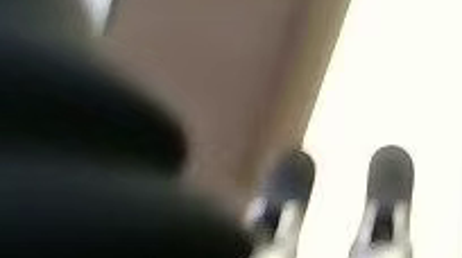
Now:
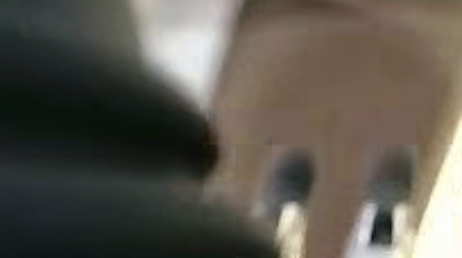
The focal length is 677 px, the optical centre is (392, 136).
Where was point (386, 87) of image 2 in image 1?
[244, 28]
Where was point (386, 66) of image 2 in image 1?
[243, 11]
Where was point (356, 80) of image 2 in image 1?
[221, 24]
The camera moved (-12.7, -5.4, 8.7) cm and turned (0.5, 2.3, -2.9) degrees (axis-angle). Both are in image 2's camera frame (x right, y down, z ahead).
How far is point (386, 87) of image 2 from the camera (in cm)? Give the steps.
Same point in image 1: (244, 28)
Lens distortion: small
With the camera's turn undone = (244, 28) rotated by (-0.5, -2.3, 2.9) degrees = (221, 25)
Disparity in x = 221 − 386 = -165 px
Pixels from centre = 221 − 392 = -171 px
Depth = (focal length × move right − pixels from centre × move ahead) / disparity = (677 × (-12.7) − (-171) × 8.7) / (-165) = (-8597.9 − (-1487.7)) / (-165) = -7110.2 / (-165) = 43.1 cm
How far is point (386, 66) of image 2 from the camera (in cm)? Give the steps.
Same point in image 1: (243, 11)
Lens distortion: small
With the camera's turn undone = (243, 11) rotated by (-0.5, -2.3, 2.9) degrees = (221, 8)
Disparity in x = 221 − 386 = -165 px
Pixels from centre = 221 − 392 = -171 px
Depth = (focal length × move right − pixels from centre × move ahead) / disparity = (677 × (-12.7) − (-171) × 8.7) / (-165) = (-8597.9 − (-1487.7)) / (-165) = -7110.2 / (-165) = 43.1 cm
